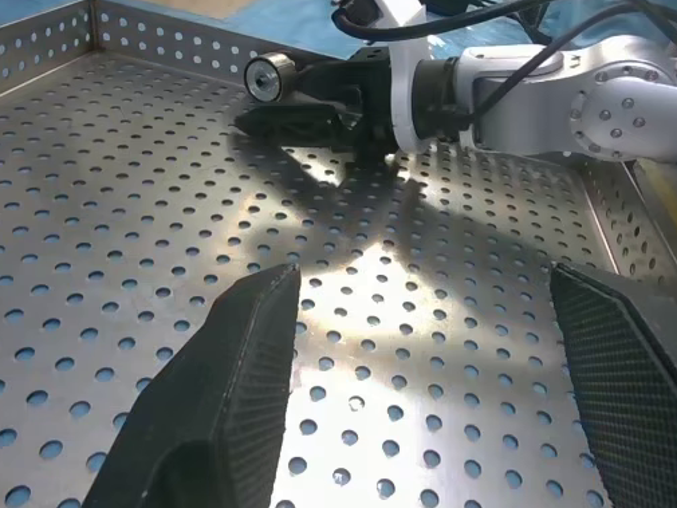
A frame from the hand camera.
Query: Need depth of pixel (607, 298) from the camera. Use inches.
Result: roughly 3.1 inches
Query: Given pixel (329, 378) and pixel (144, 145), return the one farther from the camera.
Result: pixel (144, 145)
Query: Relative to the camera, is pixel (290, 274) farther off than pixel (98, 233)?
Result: nope
